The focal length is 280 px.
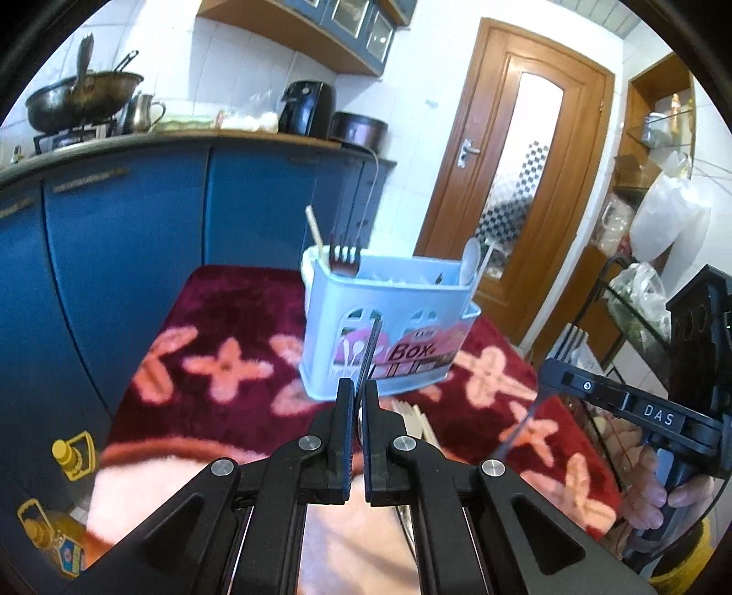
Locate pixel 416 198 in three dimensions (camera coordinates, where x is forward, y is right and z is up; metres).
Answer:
(1.537, 0.329, 0.671)

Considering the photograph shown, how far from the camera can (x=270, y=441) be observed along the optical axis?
219 millimetres

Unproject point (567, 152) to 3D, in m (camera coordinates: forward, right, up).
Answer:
(1.044, 1.140, 0.883)

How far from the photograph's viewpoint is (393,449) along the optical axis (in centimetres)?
7.5

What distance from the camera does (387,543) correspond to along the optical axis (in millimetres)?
160

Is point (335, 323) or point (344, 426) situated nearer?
point (344, 426)

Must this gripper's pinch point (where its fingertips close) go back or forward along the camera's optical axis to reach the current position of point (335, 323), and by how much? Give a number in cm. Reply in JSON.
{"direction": "forward", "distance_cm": 10.7}

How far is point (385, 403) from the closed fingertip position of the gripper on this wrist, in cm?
17.9

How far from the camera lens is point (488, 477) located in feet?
0.195

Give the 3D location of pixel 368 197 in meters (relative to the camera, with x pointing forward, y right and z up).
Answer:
(1.415, 0.047, 0.617)

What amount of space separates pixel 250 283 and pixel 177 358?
0.201 m

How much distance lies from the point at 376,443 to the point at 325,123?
1.287 metres

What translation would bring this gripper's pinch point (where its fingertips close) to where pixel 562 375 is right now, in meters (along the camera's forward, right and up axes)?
(0.025, 0.140, -0.008)

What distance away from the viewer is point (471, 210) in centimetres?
143.9

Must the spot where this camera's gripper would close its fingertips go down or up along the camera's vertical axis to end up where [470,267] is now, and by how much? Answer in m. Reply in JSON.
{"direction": "up", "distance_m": 0.088}

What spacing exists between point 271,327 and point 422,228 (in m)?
1.416

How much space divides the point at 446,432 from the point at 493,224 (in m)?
1.481

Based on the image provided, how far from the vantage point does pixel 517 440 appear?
0.890 feet

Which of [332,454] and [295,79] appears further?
[295,79]

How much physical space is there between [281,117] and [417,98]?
33.26 inches

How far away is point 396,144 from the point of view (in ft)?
4.700

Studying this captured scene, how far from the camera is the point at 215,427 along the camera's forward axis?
213mm

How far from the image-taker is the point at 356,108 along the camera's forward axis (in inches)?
55.48

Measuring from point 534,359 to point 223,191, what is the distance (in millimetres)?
1632

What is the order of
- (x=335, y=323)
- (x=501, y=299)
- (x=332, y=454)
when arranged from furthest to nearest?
(x=501, y=299) → (x=335, y=323) → (x=332, y=454)

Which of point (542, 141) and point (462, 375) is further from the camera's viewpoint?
point (542, 141)

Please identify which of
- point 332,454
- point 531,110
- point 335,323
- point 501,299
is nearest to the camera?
point 332,454
